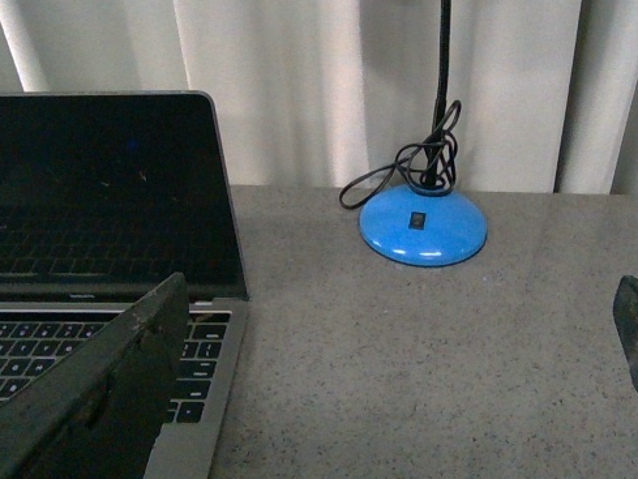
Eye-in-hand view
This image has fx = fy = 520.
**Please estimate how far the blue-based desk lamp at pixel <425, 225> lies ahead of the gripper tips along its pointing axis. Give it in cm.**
36.1 centimeters

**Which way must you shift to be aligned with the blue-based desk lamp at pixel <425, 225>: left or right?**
right

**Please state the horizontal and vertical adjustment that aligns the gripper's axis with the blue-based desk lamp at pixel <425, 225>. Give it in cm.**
right: 7.0 centimeters, down: 24.6 centimeters

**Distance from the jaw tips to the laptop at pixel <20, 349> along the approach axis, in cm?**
21.9 centimeters

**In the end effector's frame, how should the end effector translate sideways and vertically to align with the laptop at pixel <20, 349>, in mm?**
left: 282 millimeters, down: 272 millimeters

